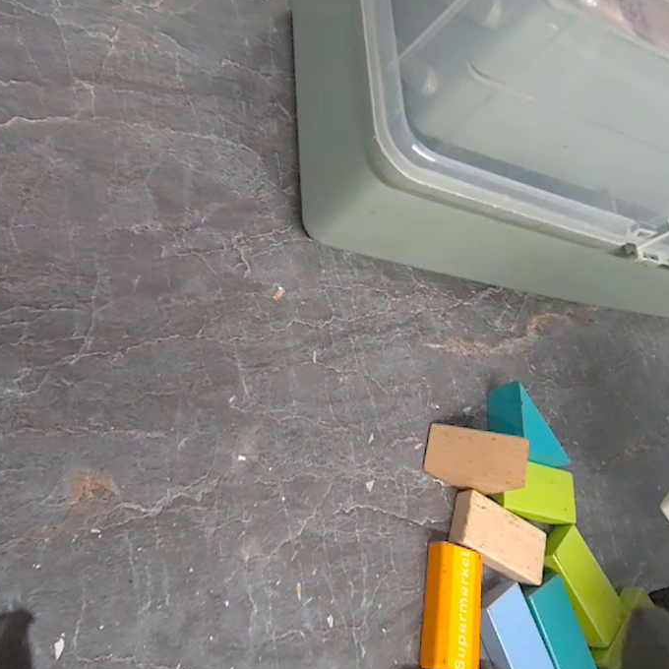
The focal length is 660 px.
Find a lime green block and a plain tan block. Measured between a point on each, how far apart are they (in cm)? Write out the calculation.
Lime green block: at (569, 555), depth: about 40.0 cm
Plain tan block: at (477, 460), depth: about 38.3 cm
Difference in the image plane: about 8.3 cm
Depth difference = 40.0 - 38.3 = 1.7 cm
Distance = sqrt(difference in the image plane^2 + depth difference^2) = sqrt(8.3^2 + 1.7^2) = 8.5 cm
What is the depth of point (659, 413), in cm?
51.9
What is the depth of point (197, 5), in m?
0.423
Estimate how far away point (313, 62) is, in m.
0.400
